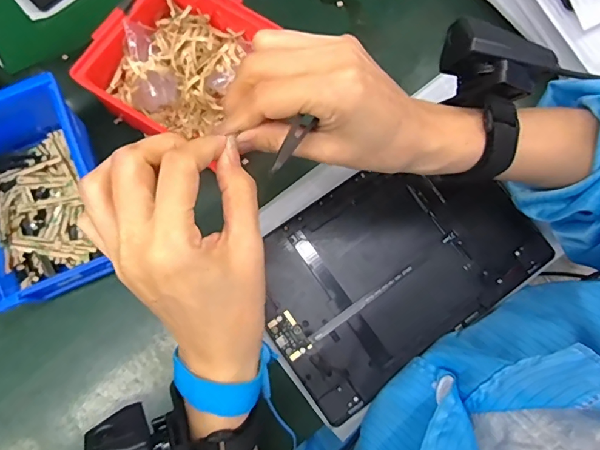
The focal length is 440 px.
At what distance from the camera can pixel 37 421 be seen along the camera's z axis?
34.1cm

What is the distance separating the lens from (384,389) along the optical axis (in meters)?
0.32

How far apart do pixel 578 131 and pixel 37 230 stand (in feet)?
1.33

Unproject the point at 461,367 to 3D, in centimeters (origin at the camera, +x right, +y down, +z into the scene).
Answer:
(10.2, 9.0, 28.1)

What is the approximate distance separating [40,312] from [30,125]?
15.3cm

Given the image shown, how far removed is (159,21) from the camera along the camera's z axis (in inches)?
14.53

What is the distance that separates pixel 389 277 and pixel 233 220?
18.2 centimetres

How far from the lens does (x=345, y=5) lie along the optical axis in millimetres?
423

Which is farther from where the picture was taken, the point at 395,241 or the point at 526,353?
the point at 395,241

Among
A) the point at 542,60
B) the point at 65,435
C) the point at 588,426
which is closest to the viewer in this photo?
the point at 588,426

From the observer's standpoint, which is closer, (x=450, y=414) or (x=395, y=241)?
(x=450, y=414)

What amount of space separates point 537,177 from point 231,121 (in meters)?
0.22

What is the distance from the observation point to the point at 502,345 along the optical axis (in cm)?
28.6

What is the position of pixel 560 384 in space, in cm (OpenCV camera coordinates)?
(12.6, 7.7, 21.5)

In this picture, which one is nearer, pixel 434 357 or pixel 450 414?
pixel 450 414

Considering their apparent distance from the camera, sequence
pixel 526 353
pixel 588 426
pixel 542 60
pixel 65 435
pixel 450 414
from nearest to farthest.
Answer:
pixel 588 426 < pixel 450 414 < pixel 526 353 < pixel 542 60 < pixel 65 435

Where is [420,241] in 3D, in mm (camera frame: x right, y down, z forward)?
(102, 14, 379)

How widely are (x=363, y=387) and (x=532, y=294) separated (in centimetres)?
14.4

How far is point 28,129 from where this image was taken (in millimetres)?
366

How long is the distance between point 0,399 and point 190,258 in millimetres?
260

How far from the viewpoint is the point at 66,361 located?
1.160 feet

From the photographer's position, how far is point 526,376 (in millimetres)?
230

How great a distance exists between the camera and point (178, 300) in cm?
21.2
